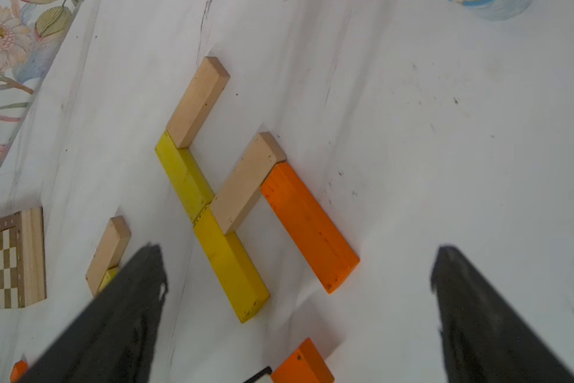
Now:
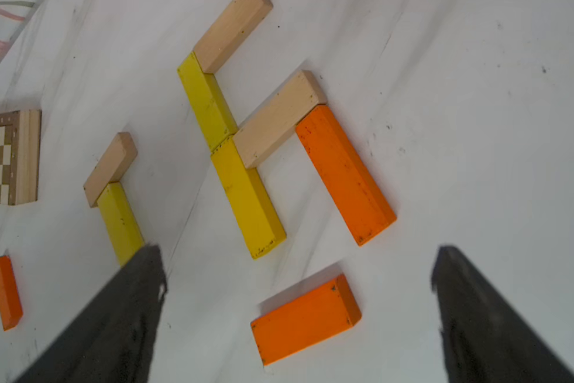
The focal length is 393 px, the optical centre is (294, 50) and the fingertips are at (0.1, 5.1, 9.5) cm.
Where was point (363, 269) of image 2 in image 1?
[337, 317]
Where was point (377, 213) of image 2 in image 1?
[339, 259]
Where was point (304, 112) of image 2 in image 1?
[266, 172]
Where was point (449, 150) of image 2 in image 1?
[393, 187]
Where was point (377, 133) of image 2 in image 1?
[331, 181]
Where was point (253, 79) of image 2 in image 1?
[221, 148]
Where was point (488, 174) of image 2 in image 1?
[428, 205]
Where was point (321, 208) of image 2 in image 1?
[295, 262]
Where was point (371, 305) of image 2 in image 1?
[350, 352]
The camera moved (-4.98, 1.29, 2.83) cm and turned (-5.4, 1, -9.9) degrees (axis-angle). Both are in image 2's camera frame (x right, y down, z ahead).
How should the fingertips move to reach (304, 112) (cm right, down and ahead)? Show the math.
In image 1: (266, 172)
Lens distortion: small
With the camera's turn undone = (266, 172) rotated by (5.4, -1, 9.9) degrees = (243, 126)
Shift in x = 243 - 304 = -61 px
Pixels from centre = 243 - 294 = -51 px
Depth = (focal length · move right - pixels from centre · move ahead) / shift = (393 · (-4.98) - (-51) · 2.83) / (-61) = (-1957.14 - (-144.33)) / (-61) = -1812.81 / (-61) = 29.7 cm
Right of the camera ≈ 0.8 cm
Down from the camera ≈ 4.3 cm
From the fingertips = (right, down, depth) - fingertips = (0.8, 4.3, 29.7) - (0.1, 5.1, 9.5) = (0.7, -0.8, 20.2) cm
Would closing now pinch that exact spot? no
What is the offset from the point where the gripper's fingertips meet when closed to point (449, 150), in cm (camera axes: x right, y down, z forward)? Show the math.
In image 1: (393, 187)
Lens distortion: small
With the camera's turn undone = (393, 187) rotated by (5.4, -1, 9.9) degrees = (362, 160)
Shift in x = 362 - 449 = -87 px
Pixels from centre = 362 - 294 = 68 px
Depth = (focal length · move right - pixels from centre · move ahead) / shift = (393 · (-4.98) - 68 · 2.83) / (-87) = (-1957.14 - 192.44) / (-87) = -2149.58 / (-87) = 24.7 cm
Right of the camera ≈ 9.8 cm
Down from the camera ≈ 5.8 cm
From the fingertips = (right, down, depth) - fingertips = (9.8, 5.8, 24.7) - (0.1, 5.1, 9.5) = (9.7, 0.7, 15.2) cm
Would closing now pinch that exact spot? no
